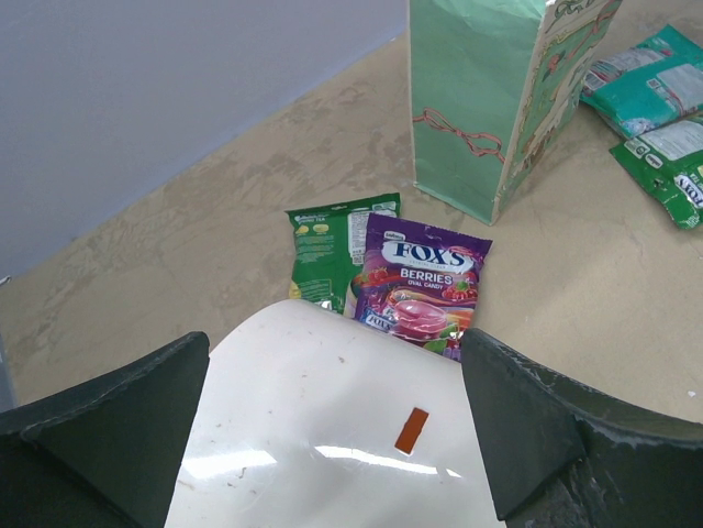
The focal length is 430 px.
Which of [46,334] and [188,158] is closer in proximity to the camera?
[46,334]

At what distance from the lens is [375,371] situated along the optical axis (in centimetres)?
21.2

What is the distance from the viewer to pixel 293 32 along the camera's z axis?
0.599 metres

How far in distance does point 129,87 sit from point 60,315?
0.992 feet

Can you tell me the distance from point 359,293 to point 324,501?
11.00 inches

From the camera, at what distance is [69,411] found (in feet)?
0.264

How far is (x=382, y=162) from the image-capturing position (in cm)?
56.8

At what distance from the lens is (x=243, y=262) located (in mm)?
534

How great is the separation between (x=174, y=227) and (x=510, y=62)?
46.1 cm

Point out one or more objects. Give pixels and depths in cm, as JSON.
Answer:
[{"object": "green packet", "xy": [330, 248], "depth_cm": 49.1}]

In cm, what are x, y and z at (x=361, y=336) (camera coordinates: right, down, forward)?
(0.3, 3.8, 23.8)

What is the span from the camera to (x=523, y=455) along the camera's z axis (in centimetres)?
9.5

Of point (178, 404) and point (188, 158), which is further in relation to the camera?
point (188, 158)

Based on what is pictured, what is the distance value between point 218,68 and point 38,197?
0.946 ft

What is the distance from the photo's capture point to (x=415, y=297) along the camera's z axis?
17.00 inches

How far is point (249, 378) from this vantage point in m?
0.208

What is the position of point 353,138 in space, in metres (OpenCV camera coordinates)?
(-0.005, -0.181, 0.597)

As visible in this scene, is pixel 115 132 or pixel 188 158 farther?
pixel 188 158
